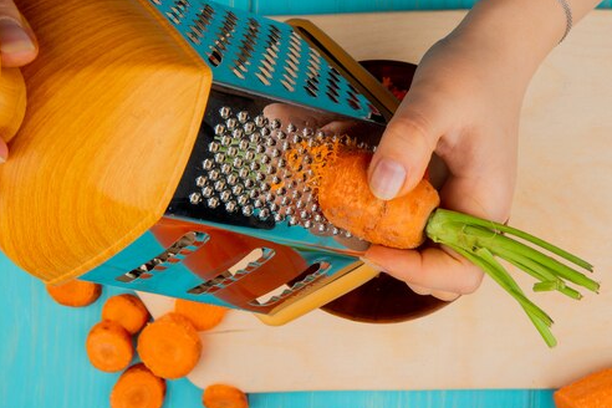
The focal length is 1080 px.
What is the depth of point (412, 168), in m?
0.459
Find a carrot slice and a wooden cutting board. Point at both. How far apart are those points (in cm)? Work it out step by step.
Carrot slice: pixel (169, 346), depth ≈ 61.8 cm
Wooden cutting board: pixel (557, 200), depth ≈ 61.2 cm
Offset across the image ≈ 23.7 cm
Depth offset = 61.8 - 61.2 = 0.6 cm
Distance = √(offset across the image² + depth offset²) = √(23.7² + 0.6²) = 23.7 cm
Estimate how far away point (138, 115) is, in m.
0.398
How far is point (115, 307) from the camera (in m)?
0.637
